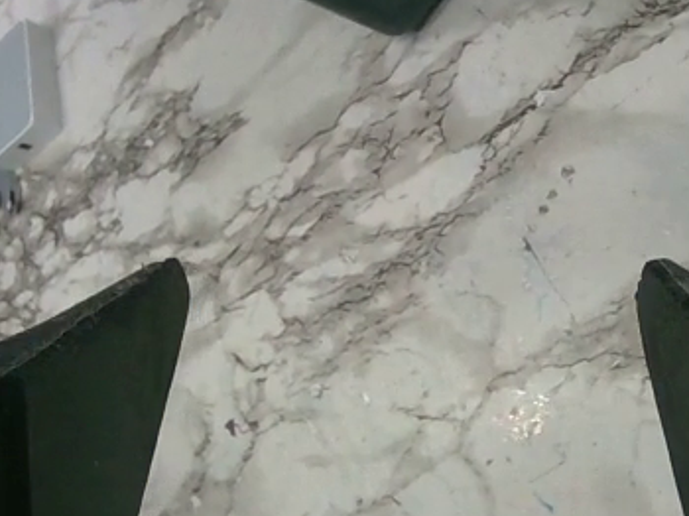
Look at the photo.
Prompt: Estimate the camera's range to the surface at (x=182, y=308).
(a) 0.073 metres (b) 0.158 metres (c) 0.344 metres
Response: b

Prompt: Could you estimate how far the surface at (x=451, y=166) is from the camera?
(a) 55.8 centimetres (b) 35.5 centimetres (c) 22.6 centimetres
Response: b

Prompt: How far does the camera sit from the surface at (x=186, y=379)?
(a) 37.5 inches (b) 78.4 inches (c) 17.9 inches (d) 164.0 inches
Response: c

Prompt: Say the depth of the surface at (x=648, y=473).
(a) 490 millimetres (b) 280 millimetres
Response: b

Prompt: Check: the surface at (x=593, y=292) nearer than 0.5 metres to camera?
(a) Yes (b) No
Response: a

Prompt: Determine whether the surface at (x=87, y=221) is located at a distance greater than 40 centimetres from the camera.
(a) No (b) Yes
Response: b

